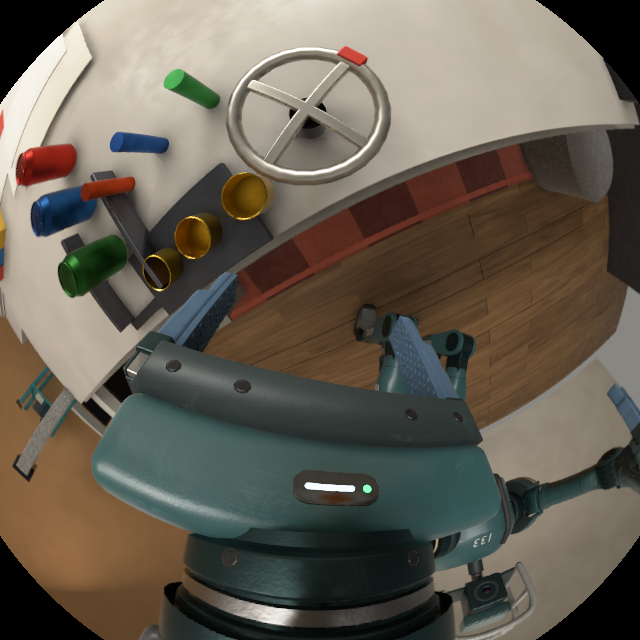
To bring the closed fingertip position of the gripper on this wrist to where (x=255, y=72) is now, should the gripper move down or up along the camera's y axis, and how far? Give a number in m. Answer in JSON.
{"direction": "up", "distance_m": 0.219}

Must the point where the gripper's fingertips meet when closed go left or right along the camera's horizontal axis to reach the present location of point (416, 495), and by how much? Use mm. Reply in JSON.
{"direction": "right", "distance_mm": 24}

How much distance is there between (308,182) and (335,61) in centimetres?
13.4

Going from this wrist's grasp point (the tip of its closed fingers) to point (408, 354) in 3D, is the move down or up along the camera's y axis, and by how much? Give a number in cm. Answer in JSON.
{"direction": "down", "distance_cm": 2.8}

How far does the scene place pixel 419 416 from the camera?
6.4 centimetres

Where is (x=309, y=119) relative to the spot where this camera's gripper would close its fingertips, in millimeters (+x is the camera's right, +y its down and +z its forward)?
(-9, -181, 10)

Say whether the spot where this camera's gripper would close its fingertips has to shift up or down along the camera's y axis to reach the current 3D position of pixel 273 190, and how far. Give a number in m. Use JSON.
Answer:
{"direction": "up", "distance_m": 0.138}

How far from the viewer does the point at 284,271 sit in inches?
42.04

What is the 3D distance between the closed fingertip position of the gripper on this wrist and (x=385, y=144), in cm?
22.1

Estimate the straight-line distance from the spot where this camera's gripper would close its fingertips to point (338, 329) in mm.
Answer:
1112

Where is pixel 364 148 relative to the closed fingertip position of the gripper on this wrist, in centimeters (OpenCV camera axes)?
(4.0, -14.4, 1.3)

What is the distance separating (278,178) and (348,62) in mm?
139

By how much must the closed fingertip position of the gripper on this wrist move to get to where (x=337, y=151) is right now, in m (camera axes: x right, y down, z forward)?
(0.021, -0.187, 0.067)

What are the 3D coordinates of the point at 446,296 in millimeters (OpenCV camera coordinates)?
(687, -128, 1133)

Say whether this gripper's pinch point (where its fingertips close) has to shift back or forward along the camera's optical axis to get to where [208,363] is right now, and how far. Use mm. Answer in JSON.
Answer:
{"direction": "back", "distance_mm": 93}

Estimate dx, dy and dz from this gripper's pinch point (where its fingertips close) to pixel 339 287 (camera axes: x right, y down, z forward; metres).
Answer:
(0.096, -0.151, 0.974)

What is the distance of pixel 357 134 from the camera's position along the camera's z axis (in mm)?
159

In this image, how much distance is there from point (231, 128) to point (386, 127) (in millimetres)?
141

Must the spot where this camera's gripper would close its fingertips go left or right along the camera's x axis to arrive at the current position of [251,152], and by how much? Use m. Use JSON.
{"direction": "left", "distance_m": 0.061}

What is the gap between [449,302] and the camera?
115.1 centimetres
